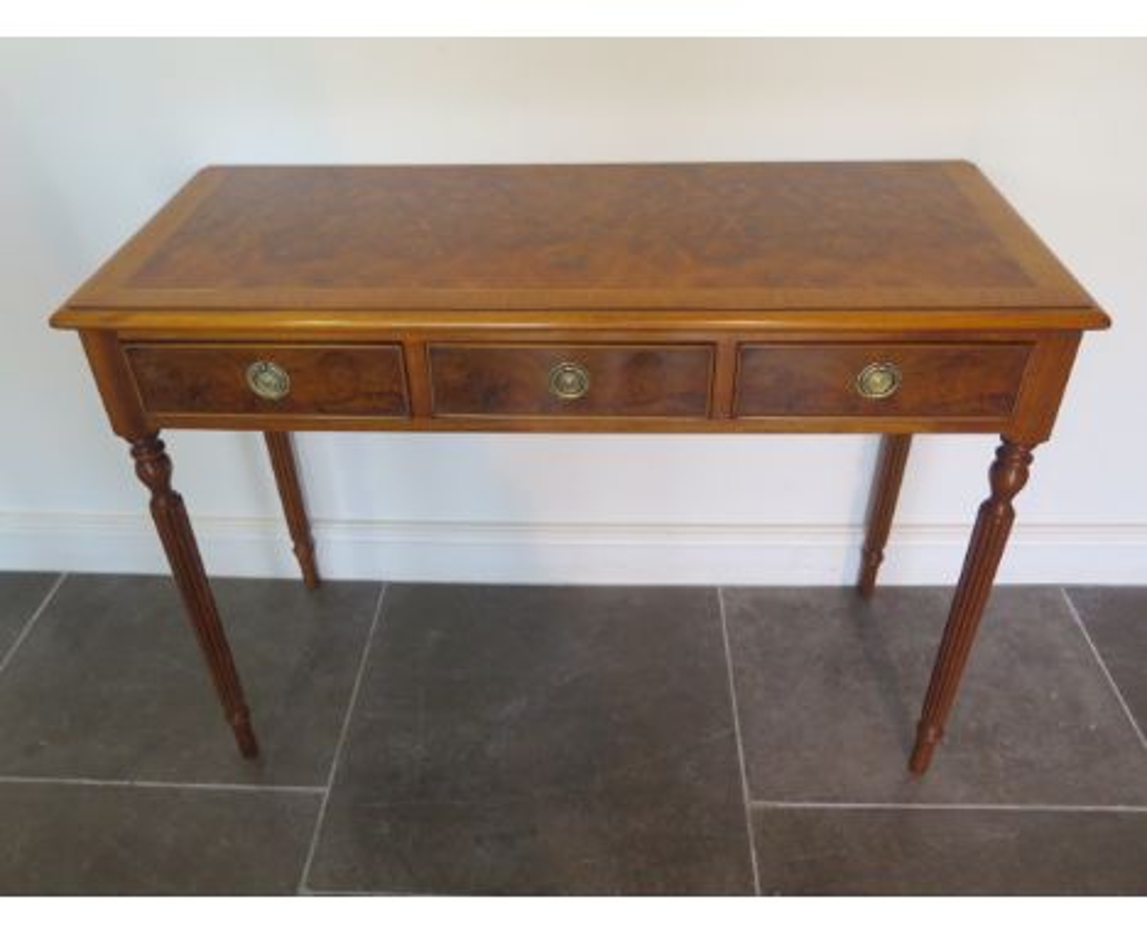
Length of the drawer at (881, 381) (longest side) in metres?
Probably 0.29 meters.
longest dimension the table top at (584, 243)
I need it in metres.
I'd put the table top at (584, 243) at 1.05 meters.
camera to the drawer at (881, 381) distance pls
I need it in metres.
It's roughly 1.32 meters from the lens.
